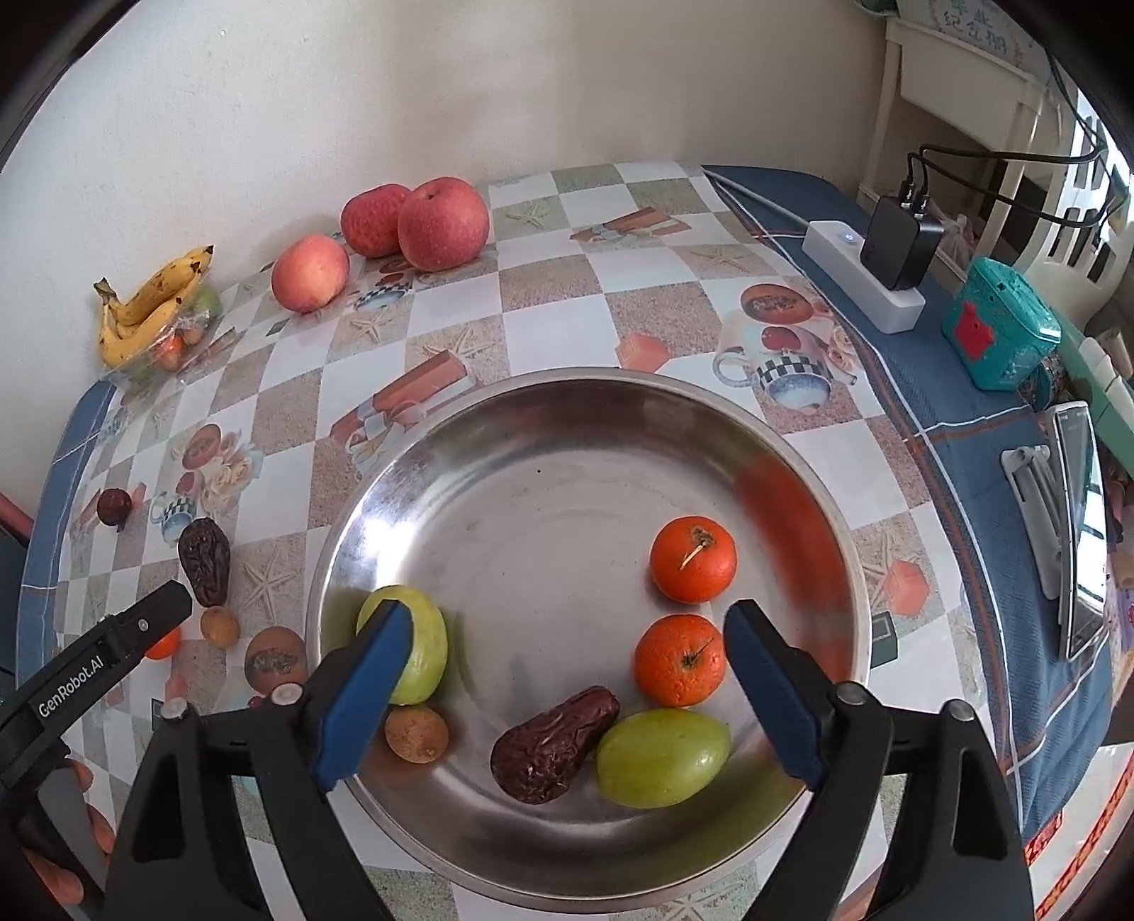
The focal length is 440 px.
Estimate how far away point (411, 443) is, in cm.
19.5
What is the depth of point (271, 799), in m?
0.04
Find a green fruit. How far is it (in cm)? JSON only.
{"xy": [655, 759], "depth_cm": 12.3}
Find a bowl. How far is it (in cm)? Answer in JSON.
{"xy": [525, 503], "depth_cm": 21.0}
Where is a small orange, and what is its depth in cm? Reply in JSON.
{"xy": [694, 551], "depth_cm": 15.7}
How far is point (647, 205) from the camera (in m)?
0.33
